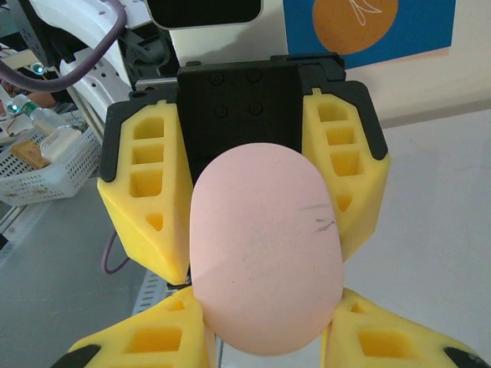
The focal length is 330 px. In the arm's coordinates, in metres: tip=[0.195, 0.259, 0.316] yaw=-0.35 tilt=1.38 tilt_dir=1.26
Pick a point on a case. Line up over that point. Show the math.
Case: pixel (267, 243)
Going straight down, the gripper lands at: (270, 309)
Offset right in the picture ~ 0.003 m
Offset up in the picture ~ 0.005 m
Picture right, in the arm's axes = (cos(yaw), sin(yaw)) = (cos(-0.35), sin(-0.35)) = (0.939, -0.343)
Picture up, in the arm's axes = (-sin(yaw), cos(yaw)) = (0.343, 0.939)
Move = offset right * picture right + offset up * picture up = 0.003 * (0.939, -0.343) + 0.005 * (0.343, 0.939) = (0.005, 0.004) m
New position = tip + move = (0.195, 0.259) + (0.005, 0.004) = (0.200, 0.263) m
Distance to move = sqrt(0.005**2 + 0.004**2) = 0.006 m
Lined up already (within 0.02 m)? 0.006 < 0.02, so yes
